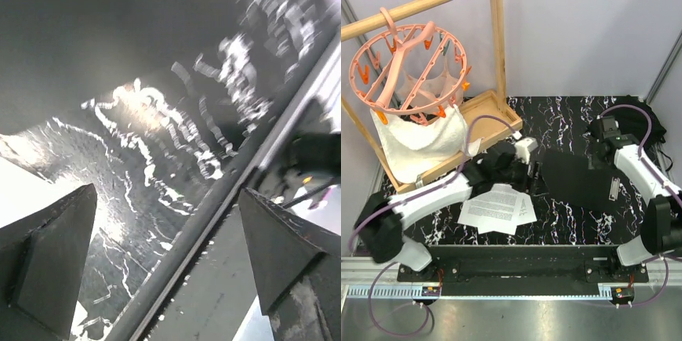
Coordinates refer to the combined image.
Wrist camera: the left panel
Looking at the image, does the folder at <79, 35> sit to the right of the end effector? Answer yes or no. no
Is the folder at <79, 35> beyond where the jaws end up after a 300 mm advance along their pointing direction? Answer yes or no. no
